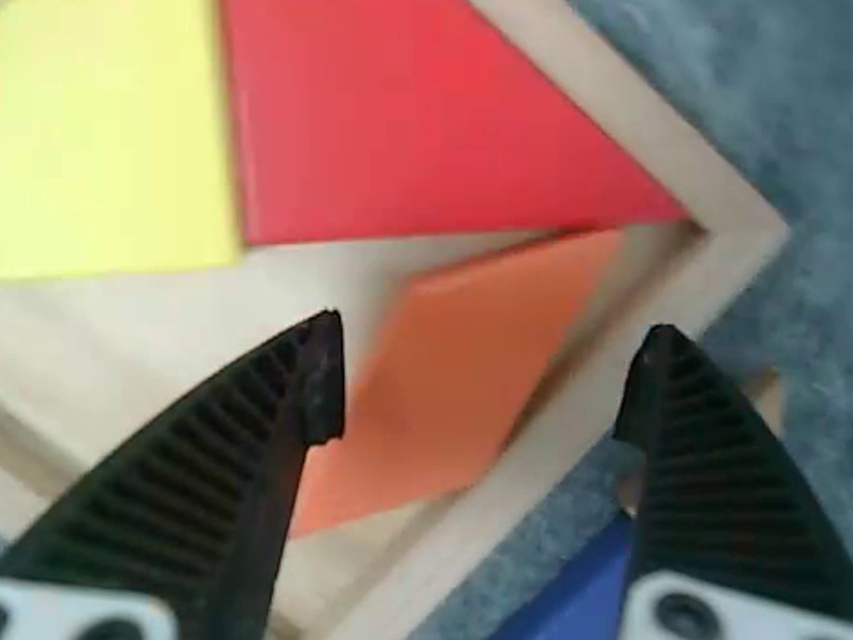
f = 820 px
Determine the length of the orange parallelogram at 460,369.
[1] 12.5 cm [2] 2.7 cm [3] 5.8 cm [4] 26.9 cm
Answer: 3
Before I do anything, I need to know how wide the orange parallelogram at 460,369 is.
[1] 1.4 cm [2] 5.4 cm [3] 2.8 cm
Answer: 3
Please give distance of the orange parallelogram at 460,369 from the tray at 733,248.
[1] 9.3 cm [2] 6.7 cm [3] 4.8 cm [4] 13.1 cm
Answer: 3
